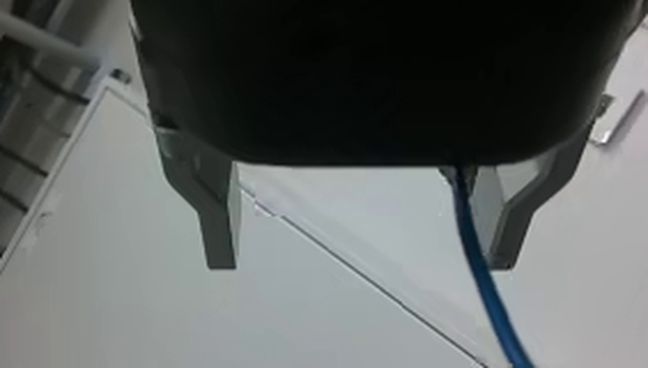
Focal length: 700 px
camera to the surface at [14, 125] distance pls
I need it in centimetres. 189
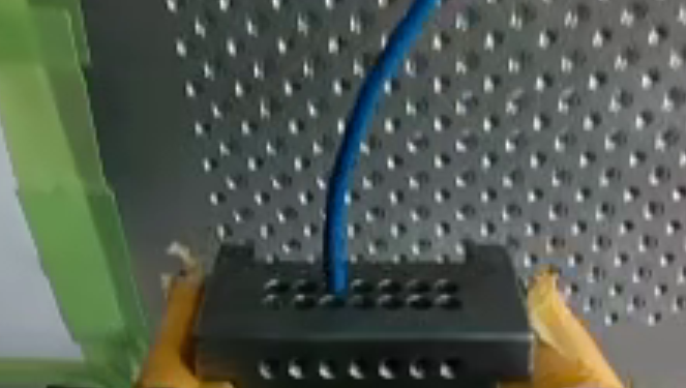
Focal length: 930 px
camera to the surface at [560, 280] distance pls
I need it in centimetres. 44
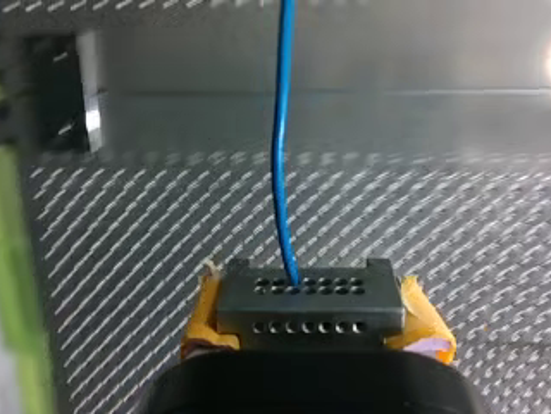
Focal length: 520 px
camera to the surface at [508, 159] distance pls
I need it in centimetres. 43
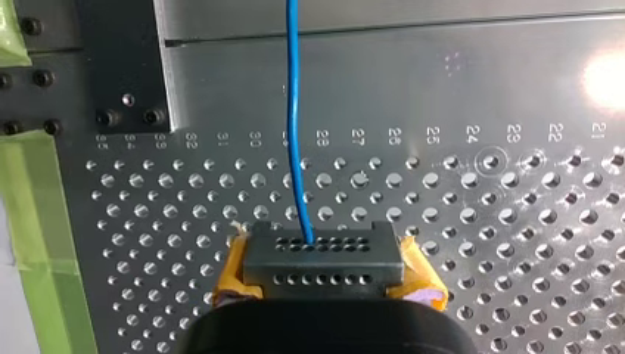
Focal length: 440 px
camera to the surface at [451, 266] distance pls
I need it in centimetres. 26
